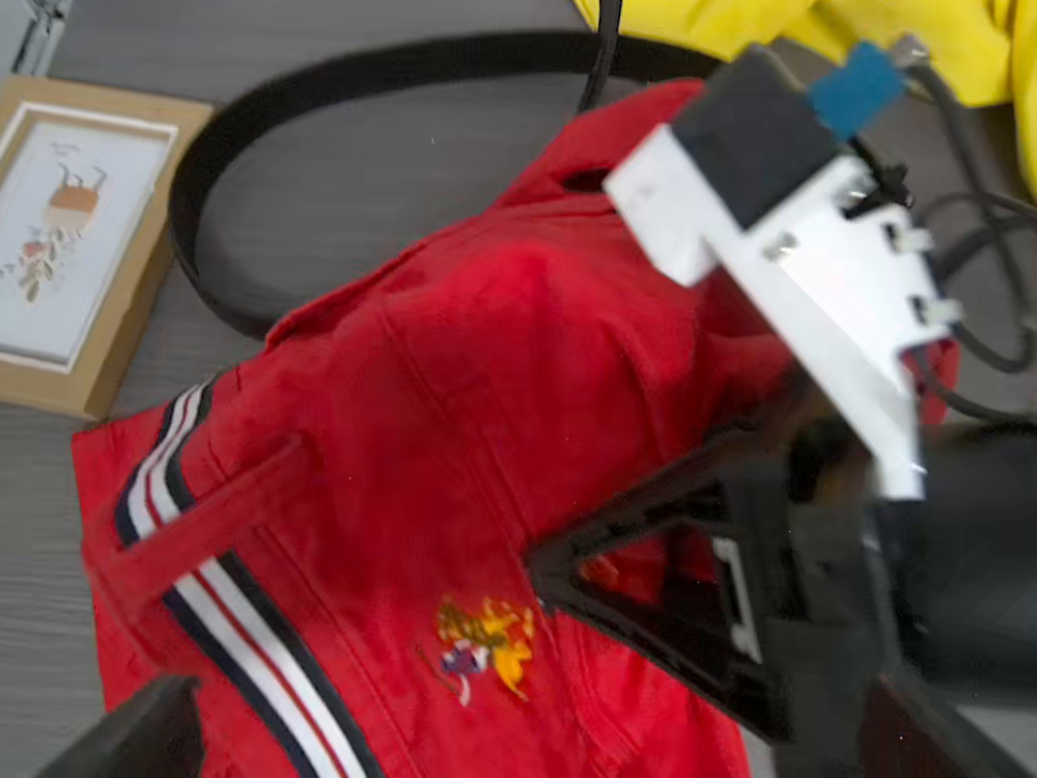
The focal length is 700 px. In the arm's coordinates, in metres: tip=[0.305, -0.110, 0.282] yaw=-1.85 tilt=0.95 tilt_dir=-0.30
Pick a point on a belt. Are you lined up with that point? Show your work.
Belt: at (204, 166)
Going straight down, the gripper lands at: (502, 712)
Error right in the picture ~ -0.193 m
Error up in the picture ~ 0.292 m
Picture right, in the arm's axes = (cos(yaw), sin(yaw)) = (cos(-1.85), sin(-1.85)) = (-0.276, -0.961)
Picture up, in the arm's axes = (-sin(yaw), cos(yaw)) = (0.961, -0.276)
Move = error right * picture right + error up * picture up = -0.193 * (-0.276, -0.961) + 0.292 * (0.961, -0.276) = (0.334, 0.105) m
Goal = tip + move = (0.305, -0.110) + (0.334, 0.105) = (0.639, -0.005) m
Length of the move = sqrt(0.334**2 + 0.105**2) = 0.350 m
Lined up (within 0.02 m)? 0.350 >= 0.02, so no
